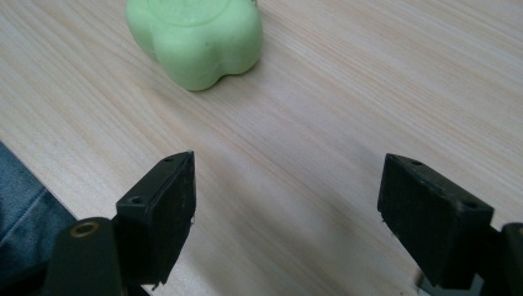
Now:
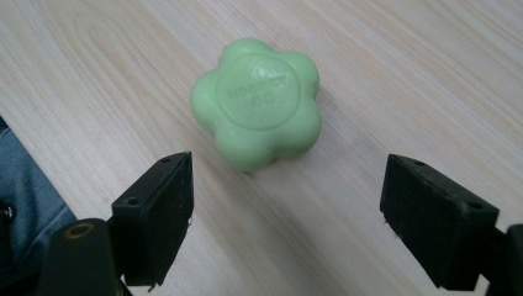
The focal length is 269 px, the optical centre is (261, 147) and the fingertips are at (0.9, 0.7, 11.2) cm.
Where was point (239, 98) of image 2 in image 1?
[171, 2]
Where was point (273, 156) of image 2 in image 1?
[216, 59]
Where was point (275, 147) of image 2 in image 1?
[214, 43]
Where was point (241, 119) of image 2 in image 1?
[174, 18]
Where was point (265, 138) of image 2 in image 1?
[201, 33]
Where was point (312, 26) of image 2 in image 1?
out of view
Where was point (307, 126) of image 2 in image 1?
[242, 16]
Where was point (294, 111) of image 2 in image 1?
[227, 4]
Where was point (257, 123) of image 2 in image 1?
[190, 19]
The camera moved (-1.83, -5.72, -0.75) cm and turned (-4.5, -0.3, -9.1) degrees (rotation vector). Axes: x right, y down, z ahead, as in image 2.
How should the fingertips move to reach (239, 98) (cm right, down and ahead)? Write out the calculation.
Match in image 1: (171, 2)
Lens distortion: small
Corrected for the turn = (171, 2) rotated by (4.5, 0.3, 9.1) degrees = (195, -39)
Parallax in y = -39 - 98 = -137 px
Pixels from centre = -39 - 147 = -186 px
Depth = (focal length * move down - pixels from centre * move ahead) / parallax = (269 * (-5.72) - (-186) * (-0.75)) / (-137) = (-1538.68 - 139.5) / (-137) = -1678.18 / (-137) = 12.2 cm
Right of the camera = (x - centre x) * depth / focal length = (239 - 261) * 12.2 / 269 = -1.0 cm
Down from the camera = (y - centre y) * depth / focal length = (98 - 147) * 12.2 / 269 = -2.2 cm
Offset = (right, down, depth) - fingertips = (-1.0, -2.2, 12.2) - (0.9, 0.7, 11.2) = (-1.9, -2.9, 1.0) cm
Between the fingers? no
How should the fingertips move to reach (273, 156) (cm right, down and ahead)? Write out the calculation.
Match in image 1: (216, 59)
Lens distortion: small
Corrected for the turn = (216, 59) rotated by (4.5, 0.3, 9.1) degrees = (233, 29)
Parallax in y = 29 - 156 = -127 px
Pixels from centre = 29 - 147 = -118 px
Depth = (focal length * move down - pixels from centre * move ahead) / parallax = (269 * (-5.72) - (-118) * (-0.75)) / (-127) = (-1538.68 - 88.5) / (-127) = -1627.18 / (-127) = 12.8 cm
Right of the camera = (x - centre x) * depth / focal length = (273 - 261) * 12.8 / 269 = 0.6 cm
Down from the camera = (y - centre y) * depth / focal length = (156 - 147) * 12.8 / 269 = 0.4 cm
Offset = (right, down, depth) - fingertips = (0.6, 0.4, 12.8) - (0.9, 0.7, 11.2) = (-0.3, -0.3, 1.6) cm
Between the fingers? no
